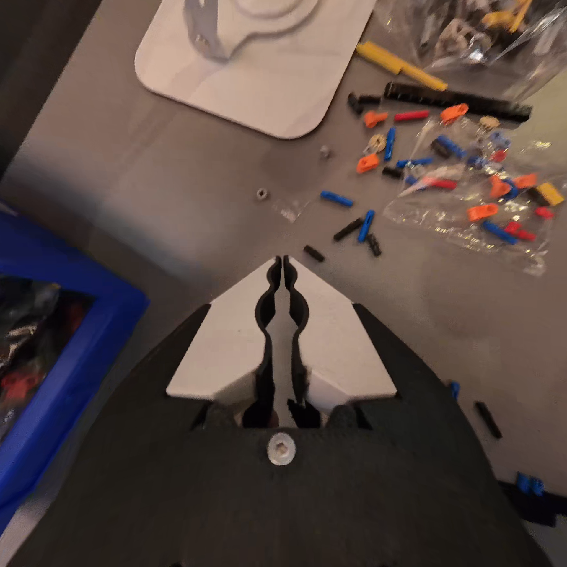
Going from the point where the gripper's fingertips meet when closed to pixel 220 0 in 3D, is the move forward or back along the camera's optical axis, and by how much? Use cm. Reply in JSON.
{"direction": "forward", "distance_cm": 4.3}

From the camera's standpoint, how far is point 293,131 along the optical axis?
0.605 ft

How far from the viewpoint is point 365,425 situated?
5.8 centimetres

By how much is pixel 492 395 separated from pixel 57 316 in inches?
11.39

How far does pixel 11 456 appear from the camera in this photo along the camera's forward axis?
0.411 ft

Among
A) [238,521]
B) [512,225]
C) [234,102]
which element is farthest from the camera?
[234,102]

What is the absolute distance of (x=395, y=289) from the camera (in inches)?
6.73

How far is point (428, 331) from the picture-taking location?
0.547 ft

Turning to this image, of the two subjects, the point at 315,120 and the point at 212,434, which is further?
the point at 315,120

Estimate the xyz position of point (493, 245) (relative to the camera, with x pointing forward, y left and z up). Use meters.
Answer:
(0.168, -0.148, 0.027)

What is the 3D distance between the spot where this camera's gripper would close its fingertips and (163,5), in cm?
24.7

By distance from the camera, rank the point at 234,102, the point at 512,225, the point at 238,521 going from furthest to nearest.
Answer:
the point at 234,102
the point at 512,225
the point at 238,521

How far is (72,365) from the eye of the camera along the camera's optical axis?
5.05 inches

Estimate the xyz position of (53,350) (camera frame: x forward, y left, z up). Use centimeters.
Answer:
(14.9, 14.4, -4.2)

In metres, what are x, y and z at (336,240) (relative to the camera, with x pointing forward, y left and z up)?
(0.175, -0.039, 0.032)

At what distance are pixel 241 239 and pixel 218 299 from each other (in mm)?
94

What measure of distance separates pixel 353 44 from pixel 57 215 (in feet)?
0.899

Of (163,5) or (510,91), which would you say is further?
(163,5)

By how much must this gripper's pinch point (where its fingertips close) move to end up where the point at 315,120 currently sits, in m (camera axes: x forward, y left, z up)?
(0.032, -0.025, 0.110)

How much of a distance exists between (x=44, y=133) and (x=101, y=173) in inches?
2.60

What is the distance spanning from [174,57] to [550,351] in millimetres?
357

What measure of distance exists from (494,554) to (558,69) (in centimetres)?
29.9

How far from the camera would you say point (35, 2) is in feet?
0.707

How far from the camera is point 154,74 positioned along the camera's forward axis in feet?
0.644

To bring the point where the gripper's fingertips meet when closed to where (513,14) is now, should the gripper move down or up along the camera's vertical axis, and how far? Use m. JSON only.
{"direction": "up", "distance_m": 0.187}

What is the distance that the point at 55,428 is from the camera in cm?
13.9
